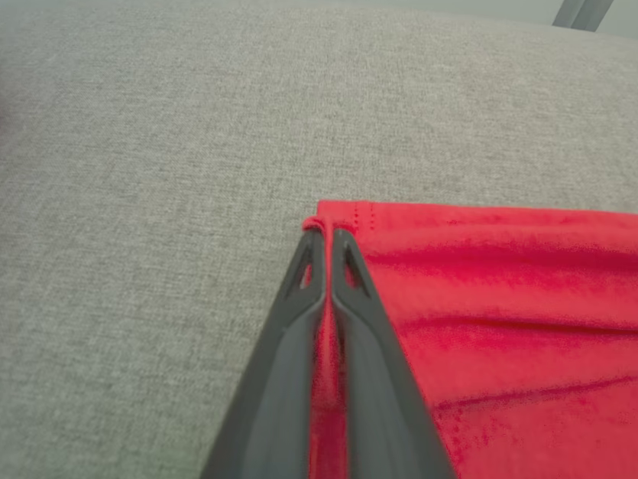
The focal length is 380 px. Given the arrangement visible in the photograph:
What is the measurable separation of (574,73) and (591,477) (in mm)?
215

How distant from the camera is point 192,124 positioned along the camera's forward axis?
0.165m

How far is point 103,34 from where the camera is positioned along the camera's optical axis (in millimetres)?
216

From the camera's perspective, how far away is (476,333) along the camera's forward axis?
0.377ft

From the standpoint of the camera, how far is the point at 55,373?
0.336ft

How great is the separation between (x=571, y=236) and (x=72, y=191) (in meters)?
0.179

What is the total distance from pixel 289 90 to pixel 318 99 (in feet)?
0.053

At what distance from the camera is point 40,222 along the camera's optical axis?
5.12 inches

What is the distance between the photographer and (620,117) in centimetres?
18.7

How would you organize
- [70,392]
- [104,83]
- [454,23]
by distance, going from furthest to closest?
[454,23], [104,83], [70,392]

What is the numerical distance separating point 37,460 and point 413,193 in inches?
5.57

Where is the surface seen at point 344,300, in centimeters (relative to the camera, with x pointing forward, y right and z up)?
(8.0, 0.5, -1.3)

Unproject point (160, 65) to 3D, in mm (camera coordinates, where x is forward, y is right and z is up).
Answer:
(194, -86, 94)

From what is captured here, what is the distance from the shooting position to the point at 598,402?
0.349 feet

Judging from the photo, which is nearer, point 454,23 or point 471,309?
point 471,309

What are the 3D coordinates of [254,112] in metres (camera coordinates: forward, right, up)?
(0.171, -0.030, 0.060)

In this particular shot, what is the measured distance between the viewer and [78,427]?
9.6 cm

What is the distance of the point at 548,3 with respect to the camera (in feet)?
1.701

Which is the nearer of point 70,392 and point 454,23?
point 70,392

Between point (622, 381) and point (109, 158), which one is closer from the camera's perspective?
point (622, 381)

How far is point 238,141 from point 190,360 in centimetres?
9.3

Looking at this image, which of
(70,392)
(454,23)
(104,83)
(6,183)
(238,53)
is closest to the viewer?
(70,392)

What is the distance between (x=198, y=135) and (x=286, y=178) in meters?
0.047
